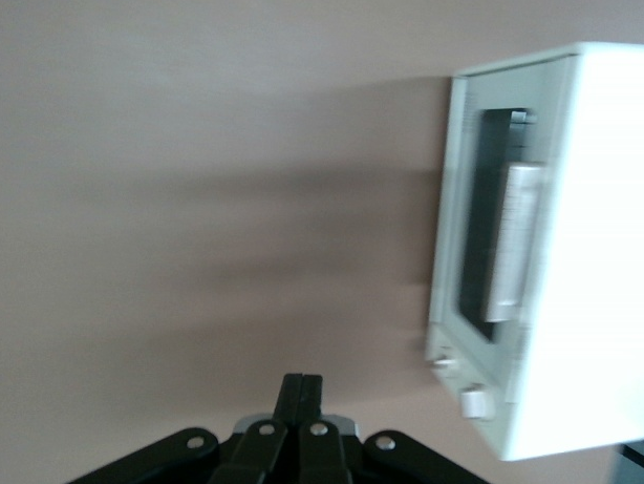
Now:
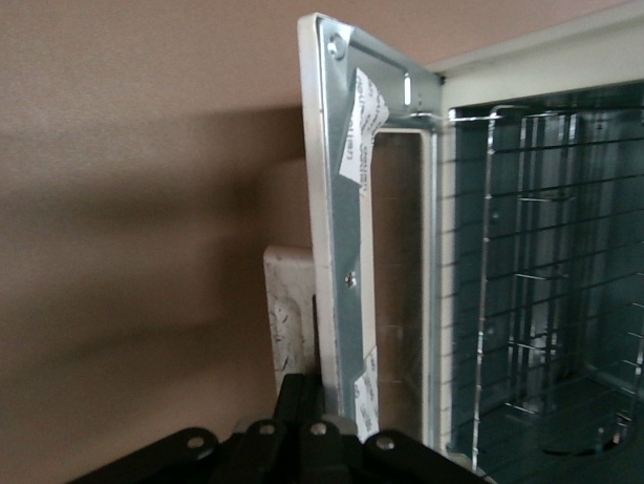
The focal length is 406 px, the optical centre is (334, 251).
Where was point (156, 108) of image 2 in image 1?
[311, 84]
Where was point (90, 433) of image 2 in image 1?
[254, 248]
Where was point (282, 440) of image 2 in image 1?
on the gripper
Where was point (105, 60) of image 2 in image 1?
[292, 58]
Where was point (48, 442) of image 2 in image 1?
[237, 247]
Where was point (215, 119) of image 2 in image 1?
[339, 91]
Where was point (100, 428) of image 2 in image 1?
[259, 247]
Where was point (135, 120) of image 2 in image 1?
[301, 89]
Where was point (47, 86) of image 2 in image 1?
[266, 70]
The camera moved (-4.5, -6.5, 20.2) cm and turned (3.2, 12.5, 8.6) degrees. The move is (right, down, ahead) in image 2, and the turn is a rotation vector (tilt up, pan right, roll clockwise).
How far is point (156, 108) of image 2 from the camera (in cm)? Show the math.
Match in image 1: (311, 84)
Lens distortion: small
Corrected for the turn = (311, 84) rotated by (-3.2, -12.5, -8.6) degrees = (197, 115)
Parallax in x = 197 - 156 = 41 px
Pixels from centre = 197 - 334 = -137 px
Depth = (focal length × move right - pixels from centre × move ahead) / parallax = (406 × (-4.5) - (-137) × 20.2) / 41 = (-1827 - (-2767.4)) / 41 = 940.4 / 41 = 22.9 cm
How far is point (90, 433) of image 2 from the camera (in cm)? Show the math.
Match in image 1: (254, 248)
Lens distortion: small
Corrected for the turn = (254, 248) rotated by (-3.2, -12.5, -8.6) degrees = (159, 291)
Parallax in y = 291 - 433 = -142 px
Pixels from centre = 291 - 251 = 40 px
Depth = (focal length × move down - pixels from centre × move ahead) / parallax = (406 × (-6.5) - 40 × 20.2) / (-142) = (-2639 - 808) / (-142) = -3447 / (-142) = 24.3 cm
